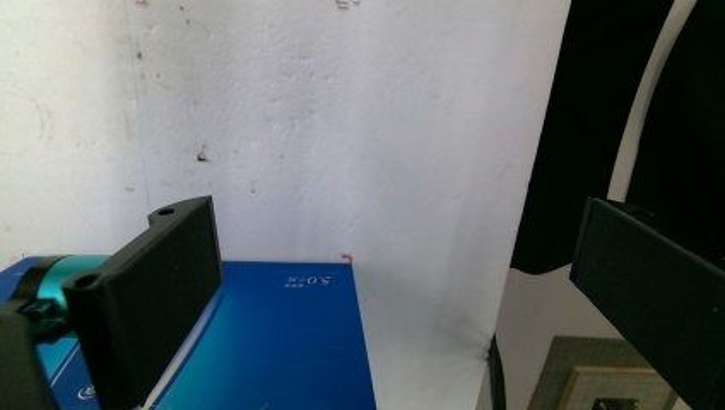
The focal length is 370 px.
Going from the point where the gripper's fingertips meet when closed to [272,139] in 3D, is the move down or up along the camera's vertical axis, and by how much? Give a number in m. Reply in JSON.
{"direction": "up", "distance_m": 0.055}

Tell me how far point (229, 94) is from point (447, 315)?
25.9cm

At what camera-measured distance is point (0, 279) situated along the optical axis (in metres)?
0.245

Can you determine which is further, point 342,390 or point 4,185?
point 4,185

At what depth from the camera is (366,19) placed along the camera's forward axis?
251mm

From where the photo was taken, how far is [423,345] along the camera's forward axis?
34.8 cm

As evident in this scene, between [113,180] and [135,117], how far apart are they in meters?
0.050

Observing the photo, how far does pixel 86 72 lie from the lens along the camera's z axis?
0.793ft

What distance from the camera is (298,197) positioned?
0.939 ft

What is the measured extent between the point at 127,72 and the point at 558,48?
30.3 cm

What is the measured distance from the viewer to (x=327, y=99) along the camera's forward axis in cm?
26.5

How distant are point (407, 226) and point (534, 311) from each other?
3.442 ft

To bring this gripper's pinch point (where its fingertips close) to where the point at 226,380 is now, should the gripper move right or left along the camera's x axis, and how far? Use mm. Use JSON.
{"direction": "left", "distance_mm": 77}

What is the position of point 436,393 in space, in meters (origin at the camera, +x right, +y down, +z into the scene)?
(0.074, 0.189, 0.370)

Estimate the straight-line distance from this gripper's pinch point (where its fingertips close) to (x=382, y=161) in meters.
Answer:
0.176

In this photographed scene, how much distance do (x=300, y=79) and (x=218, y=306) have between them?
0.533ft

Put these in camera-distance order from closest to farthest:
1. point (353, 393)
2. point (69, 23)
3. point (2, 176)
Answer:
point (353, 393)
point (69, 23)
point (2, 176)

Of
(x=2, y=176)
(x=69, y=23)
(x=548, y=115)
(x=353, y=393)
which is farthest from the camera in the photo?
(x=548, y=115)

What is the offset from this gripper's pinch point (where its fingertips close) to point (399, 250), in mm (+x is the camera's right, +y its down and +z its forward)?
(21, 30, 198)

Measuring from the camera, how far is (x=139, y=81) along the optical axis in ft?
0.810

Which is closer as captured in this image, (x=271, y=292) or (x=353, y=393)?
(x=353, y=393)

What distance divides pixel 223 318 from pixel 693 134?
0.402 m

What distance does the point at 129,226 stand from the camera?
27.8 cm

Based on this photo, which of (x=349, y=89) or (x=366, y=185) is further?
(x=366, y=185)

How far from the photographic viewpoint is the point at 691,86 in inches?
12.23

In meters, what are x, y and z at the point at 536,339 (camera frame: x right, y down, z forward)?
(0.565, 0.438, 1.205)

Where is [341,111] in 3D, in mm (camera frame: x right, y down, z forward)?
(-16, -68, 269)
